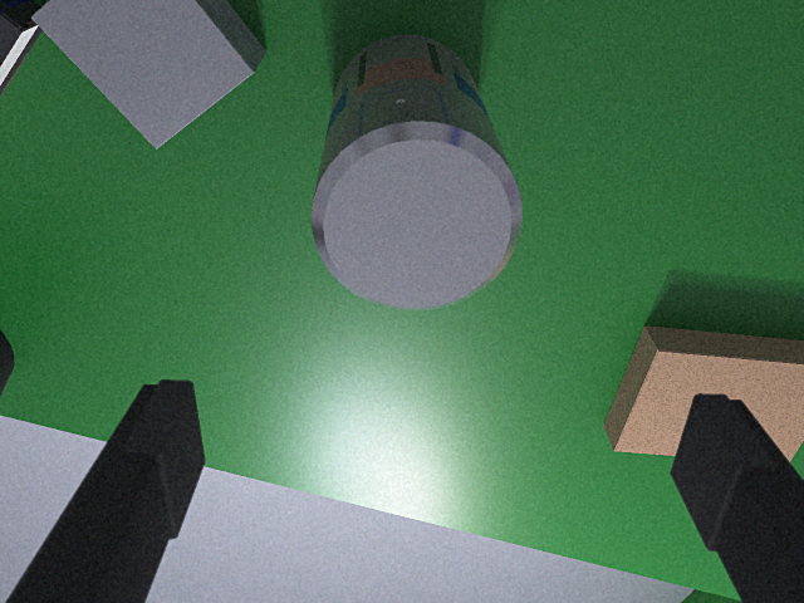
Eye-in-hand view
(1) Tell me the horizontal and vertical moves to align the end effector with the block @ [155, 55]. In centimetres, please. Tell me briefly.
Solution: Move 10.4 cm left and 4.1 cm up to align with the block @ [155, 55].
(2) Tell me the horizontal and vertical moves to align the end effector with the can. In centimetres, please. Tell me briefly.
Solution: Move 0.4 cm left and 2.0 cm up to align with the can.
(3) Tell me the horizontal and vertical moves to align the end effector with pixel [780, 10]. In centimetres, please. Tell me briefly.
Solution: Move 15.6 cm right and 5.3 cm up to align with pixel [780, 10].
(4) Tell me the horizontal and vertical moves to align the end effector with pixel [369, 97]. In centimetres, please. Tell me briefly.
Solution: Move 1.9 cm left and 3.6 cm up to align with pixel [369, 97].
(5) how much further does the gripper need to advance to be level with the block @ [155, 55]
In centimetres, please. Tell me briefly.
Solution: I'd say 17.0 cm.
